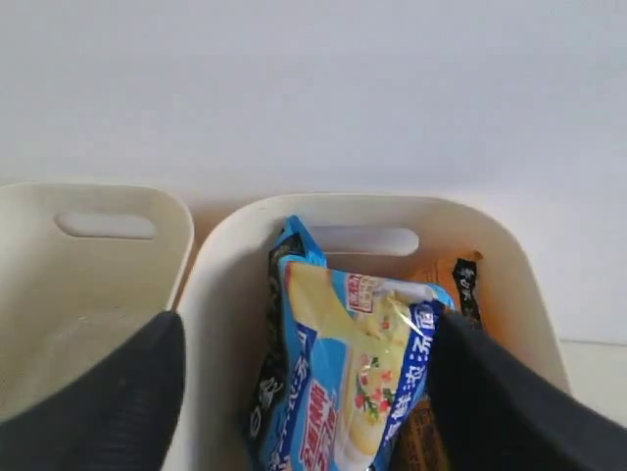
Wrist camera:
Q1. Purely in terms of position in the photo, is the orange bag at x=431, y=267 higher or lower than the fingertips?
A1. higher

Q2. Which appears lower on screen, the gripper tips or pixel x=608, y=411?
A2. pixel x=608, y=411

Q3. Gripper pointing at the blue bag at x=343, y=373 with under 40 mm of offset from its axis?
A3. no

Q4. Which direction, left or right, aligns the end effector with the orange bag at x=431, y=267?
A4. right

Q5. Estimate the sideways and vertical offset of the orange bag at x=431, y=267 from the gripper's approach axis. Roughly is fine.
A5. right: 8 cm; down: 6 cm

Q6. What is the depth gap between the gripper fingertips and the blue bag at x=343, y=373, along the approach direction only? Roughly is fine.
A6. 7 cm

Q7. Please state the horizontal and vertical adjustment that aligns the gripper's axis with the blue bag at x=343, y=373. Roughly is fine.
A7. right: 2 cm; down: 7 cm

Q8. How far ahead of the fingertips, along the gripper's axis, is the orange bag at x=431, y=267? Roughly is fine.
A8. 16 cm

